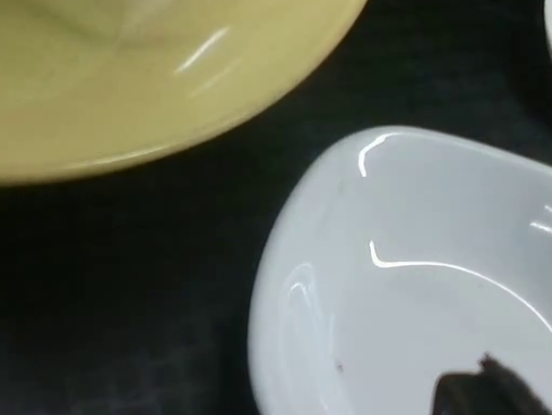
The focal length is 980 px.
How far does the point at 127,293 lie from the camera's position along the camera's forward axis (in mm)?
294

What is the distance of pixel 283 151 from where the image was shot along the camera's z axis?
333 mm

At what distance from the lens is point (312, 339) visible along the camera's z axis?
11.22 inches

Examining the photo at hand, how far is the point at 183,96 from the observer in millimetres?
279

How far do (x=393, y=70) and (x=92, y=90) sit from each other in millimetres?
113

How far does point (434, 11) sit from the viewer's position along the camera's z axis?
0.38 metres

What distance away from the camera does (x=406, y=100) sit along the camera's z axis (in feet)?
1.17

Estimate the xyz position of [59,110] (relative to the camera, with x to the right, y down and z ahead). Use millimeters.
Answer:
(-67, -30, 301)

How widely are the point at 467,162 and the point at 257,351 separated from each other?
0.10 m

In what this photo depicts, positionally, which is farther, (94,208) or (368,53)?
(368,53)

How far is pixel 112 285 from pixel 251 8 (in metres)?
0.09

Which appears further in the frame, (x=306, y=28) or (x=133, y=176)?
(x=133, y=176)

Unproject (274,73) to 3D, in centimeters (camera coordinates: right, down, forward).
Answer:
(0.0, -3.4, 25.1)

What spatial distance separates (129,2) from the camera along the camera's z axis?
1.094ft

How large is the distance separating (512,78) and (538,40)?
0.076 feet

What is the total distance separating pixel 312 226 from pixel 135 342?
62 mm

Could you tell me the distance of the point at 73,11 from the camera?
1.092 ft

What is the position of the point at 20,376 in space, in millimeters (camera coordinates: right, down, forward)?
(-72, 48, 273)

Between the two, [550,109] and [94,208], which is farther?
[550,109]

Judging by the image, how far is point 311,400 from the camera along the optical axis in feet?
0.89

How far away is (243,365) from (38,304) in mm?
63
